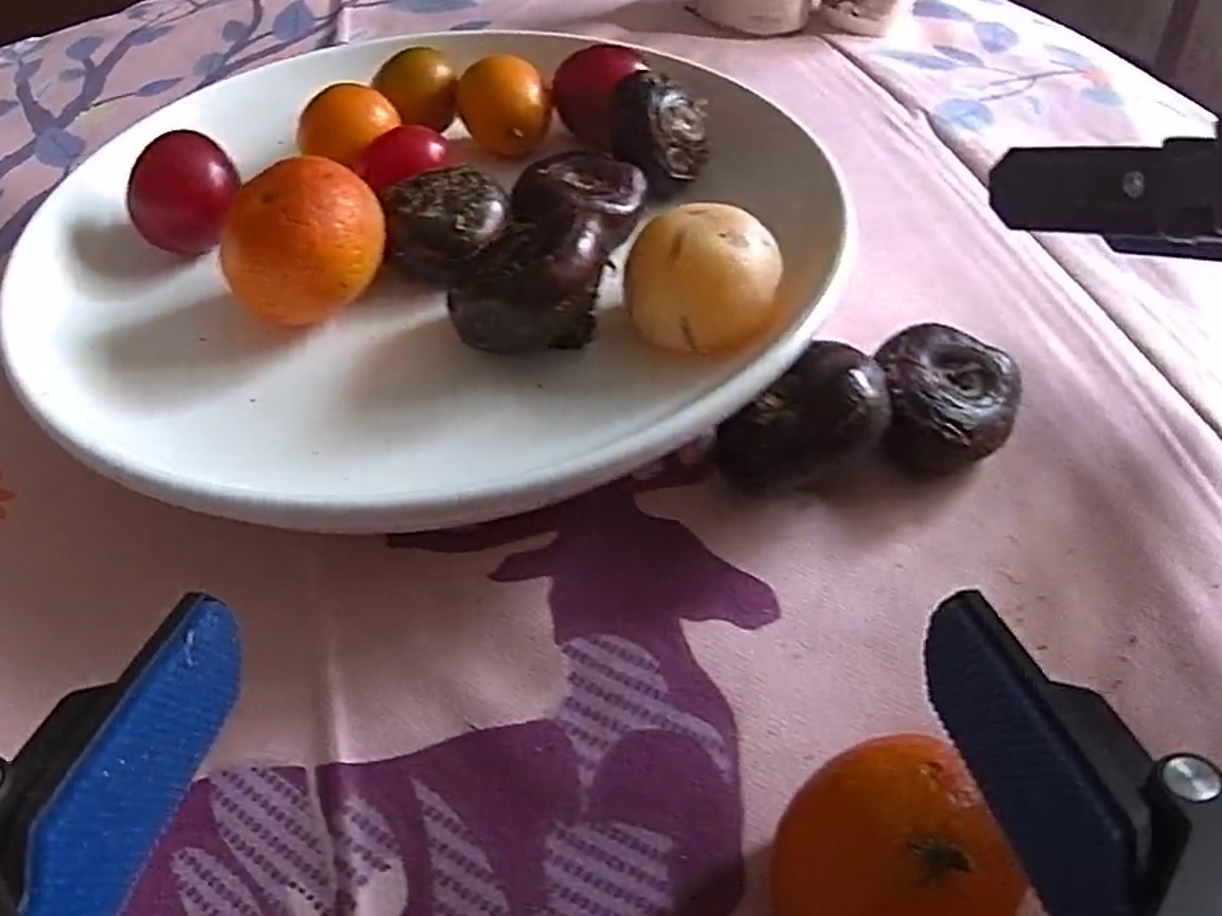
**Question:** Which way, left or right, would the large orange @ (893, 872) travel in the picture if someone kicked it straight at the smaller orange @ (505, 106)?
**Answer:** Left.

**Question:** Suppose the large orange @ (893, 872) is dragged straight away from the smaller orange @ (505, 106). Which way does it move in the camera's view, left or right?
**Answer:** Right.

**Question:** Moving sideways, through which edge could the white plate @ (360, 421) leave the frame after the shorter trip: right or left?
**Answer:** Left.

